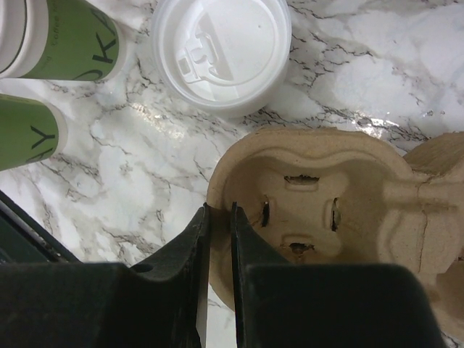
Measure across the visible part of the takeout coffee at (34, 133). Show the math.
Actual span ≈ 6.5 cm
Edges: (34, 99), (34, 162)
Span in the image = 162 - 99 = 63 px
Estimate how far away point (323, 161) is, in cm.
14.2
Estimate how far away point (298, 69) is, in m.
0.234
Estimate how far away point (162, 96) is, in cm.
27.5
